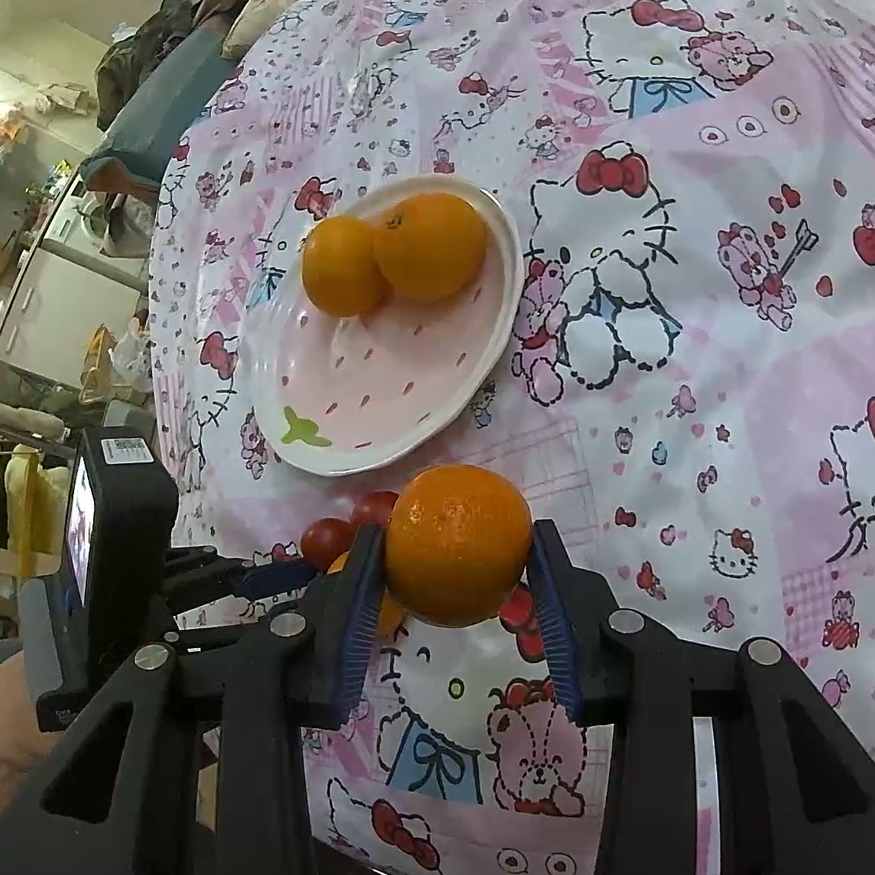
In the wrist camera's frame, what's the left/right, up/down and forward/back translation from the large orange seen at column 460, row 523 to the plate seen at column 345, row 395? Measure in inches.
left 2.8 inches, up 1.5 inches and forward 7.3 inches
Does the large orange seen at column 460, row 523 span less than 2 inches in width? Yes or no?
yes
